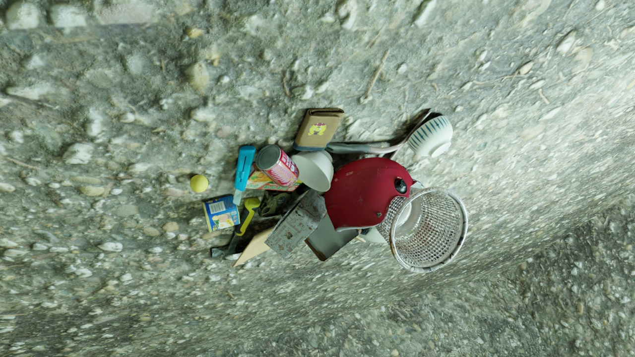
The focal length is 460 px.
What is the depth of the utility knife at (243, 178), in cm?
105.5
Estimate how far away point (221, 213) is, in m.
1.145
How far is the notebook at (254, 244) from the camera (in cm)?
141.6
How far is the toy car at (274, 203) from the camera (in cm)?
124.0
